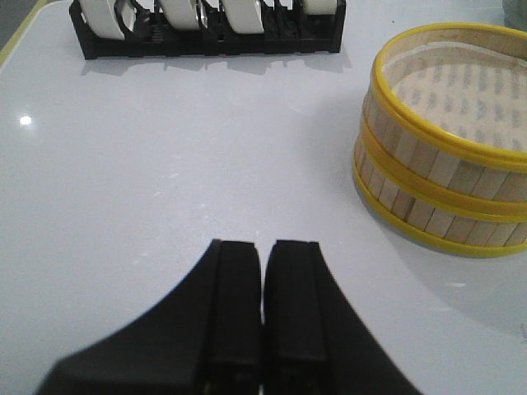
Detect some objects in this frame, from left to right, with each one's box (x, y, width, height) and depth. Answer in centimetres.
1. black dish rack: [69, 0, 277, 59], 64.9 cm
2. round bamboo steamer basket: [353, 23, 174, 234], 32.9 cm

